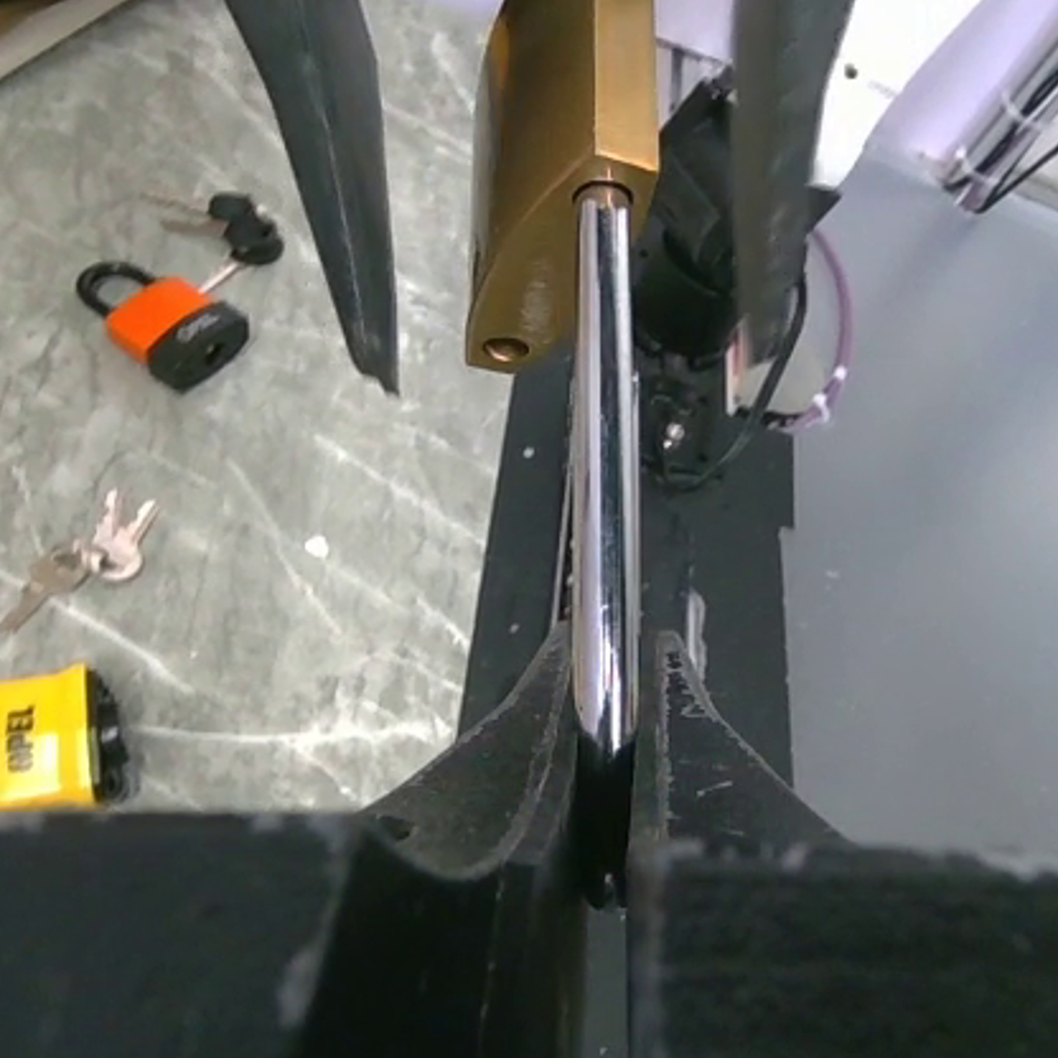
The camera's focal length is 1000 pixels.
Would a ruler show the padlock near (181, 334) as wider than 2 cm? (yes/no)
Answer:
yes
